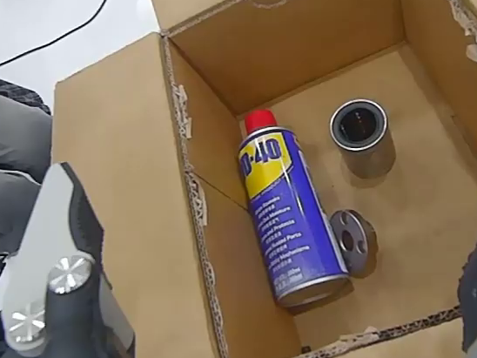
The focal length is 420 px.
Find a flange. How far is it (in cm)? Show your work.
Location: (359, 240)
Edge pixels: (345, 209), (369, 273)
Span in pixels = sqrt((369 - 345)^2 + (273 - 209)^2) = 68 px
True span: about 6.0 cm
Depth = focal length * true span / span in pixels = 420 * 6.0 / 68 = 37.1 cm
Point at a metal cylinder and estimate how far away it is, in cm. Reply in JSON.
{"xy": [362, 137], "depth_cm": 39.6}
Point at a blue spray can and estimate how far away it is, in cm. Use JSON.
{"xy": [284, 212], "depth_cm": 36.3}
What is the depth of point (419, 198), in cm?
39.5
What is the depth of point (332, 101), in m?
0.471
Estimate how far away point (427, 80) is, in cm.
44.1
